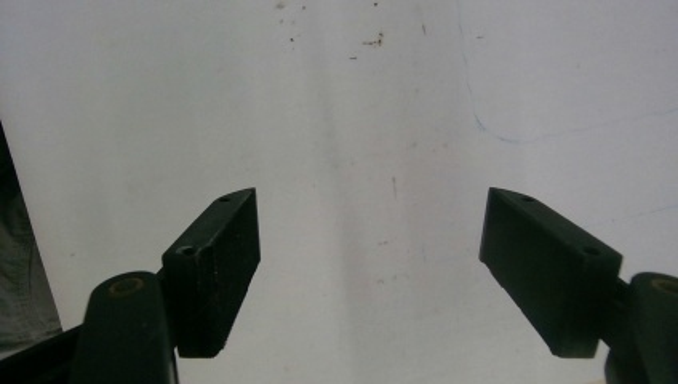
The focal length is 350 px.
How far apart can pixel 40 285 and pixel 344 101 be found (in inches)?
9.23

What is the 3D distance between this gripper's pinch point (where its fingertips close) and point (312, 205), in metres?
0.125

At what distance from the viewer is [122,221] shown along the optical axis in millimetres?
225

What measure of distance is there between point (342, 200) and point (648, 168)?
227mm

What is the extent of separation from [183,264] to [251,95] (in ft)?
0.579

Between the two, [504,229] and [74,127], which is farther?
[74,127]

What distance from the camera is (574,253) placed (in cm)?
6.7

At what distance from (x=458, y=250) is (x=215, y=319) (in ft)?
0.681

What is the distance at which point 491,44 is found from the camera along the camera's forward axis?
0.235 metres

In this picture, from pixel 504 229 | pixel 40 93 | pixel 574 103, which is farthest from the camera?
pixel 574 103

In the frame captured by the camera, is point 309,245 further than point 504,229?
Yes

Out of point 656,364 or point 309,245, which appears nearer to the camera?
point 656,364

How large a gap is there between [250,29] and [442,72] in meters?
0.129

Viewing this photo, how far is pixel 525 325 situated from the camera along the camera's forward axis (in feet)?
0.846

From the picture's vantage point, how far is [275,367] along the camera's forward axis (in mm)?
243

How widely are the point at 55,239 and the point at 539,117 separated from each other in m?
0.335

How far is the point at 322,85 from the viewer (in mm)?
228

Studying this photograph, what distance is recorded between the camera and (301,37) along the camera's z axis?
224mm

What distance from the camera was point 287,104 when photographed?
227 mm

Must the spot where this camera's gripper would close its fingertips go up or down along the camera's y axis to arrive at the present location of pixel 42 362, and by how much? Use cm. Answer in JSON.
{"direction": "down", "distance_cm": 2.3}

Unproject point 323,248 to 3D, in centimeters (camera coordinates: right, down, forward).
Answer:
(-1.0, 3.9, 23.8)

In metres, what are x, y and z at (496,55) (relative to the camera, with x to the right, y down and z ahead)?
(0.108, -0.093, 0.236)

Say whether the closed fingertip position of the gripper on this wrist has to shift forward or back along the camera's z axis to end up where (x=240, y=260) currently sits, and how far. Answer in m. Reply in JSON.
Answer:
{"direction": "back", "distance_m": 0.025}

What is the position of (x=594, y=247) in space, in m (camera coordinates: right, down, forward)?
(0.050, 0.011, 0.067)

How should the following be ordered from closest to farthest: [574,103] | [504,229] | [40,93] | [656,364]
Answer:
[656,364] → [504,229] → [40,93] → [574,103]

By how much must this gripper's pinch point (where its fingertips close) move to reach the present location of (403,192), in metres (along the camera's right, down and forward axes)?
(0.036, -0.006, 0.127)

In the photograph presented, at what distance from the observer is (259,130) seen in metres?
0.227
